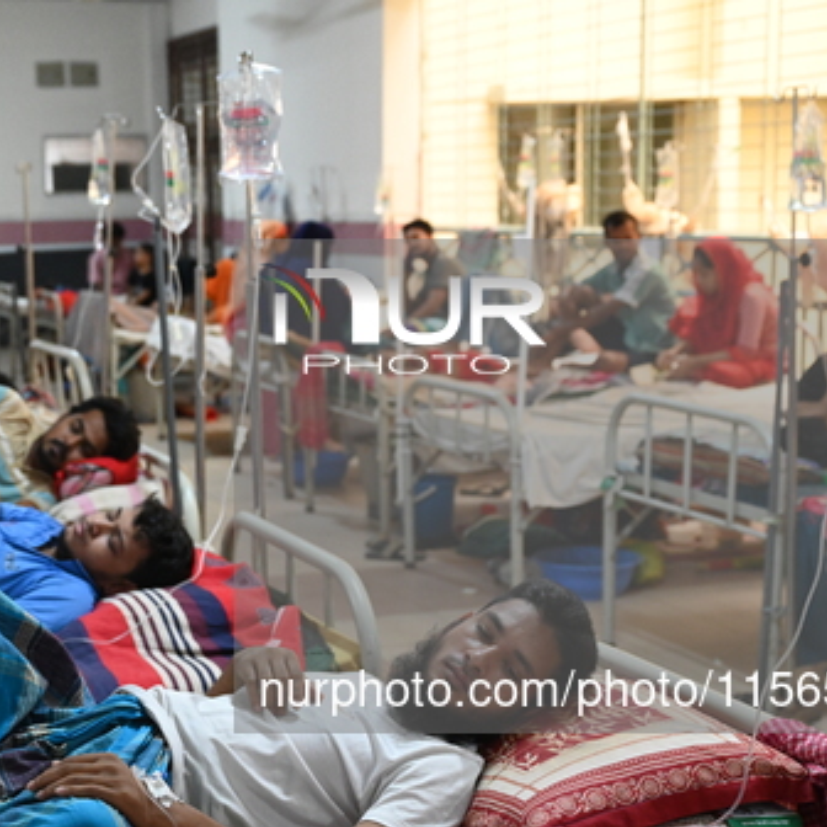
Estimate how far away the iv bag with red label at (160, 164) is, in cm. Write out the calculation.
Edge pixels: (162, 110), (162, 227)
True span ~ 28.2 cm
Span in the image = 227 - 110 = 117 px
Focal length ~ 1380 px
Depth = focal length * true span / span in the image = 1380 * 28.2 / 117 = 332.6 cm
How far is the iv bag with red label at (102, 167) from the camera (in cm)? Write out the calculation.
Edge pixels: (100, 127), (100, 207)
True span ~ 25.4 cm
Span in the image = 207 - 127 = 80 px
Depth = focal length * true span / span in the image = 1380 * 25.4 / 80 = 438.1 cm
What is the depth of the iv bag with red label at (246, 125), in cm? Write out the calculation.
Edge pixels: (249, 54), (249, 180)
True span ~ 25.2 cm
Span in the image = 180 - 54 = 126 px
Depth = focal length * true span / span in the image = 1380 * 25.2 / 126 = 276.0 cm
